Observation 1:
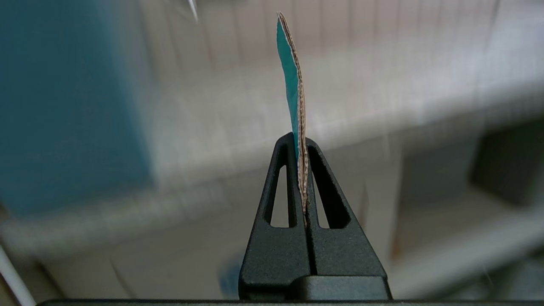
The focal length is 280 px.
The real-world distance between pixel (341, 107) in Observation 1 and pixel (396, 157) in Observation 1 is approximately 98 millimeters.
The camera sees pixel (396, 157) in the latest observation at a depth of 330 millimeters.
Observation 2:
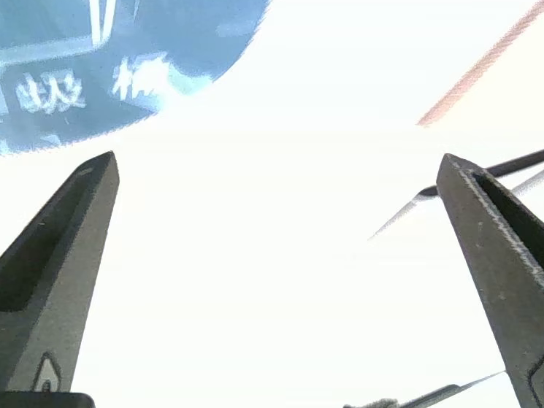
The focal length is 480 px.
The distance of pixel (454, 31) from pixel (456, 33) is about 2 millimeters.
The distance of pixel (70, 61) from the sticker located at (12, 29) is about 16 millimeters.
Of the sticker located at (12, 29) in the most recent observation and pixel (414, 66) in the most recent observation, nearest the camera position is the sticker located at (12, 29) in the most recent observation.
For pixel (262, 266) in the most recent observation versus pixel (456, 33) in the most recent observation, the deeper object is pixel (262, 266) in the most recent observation.
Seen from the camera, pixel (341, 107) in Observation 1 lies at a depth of 296 millimeters.
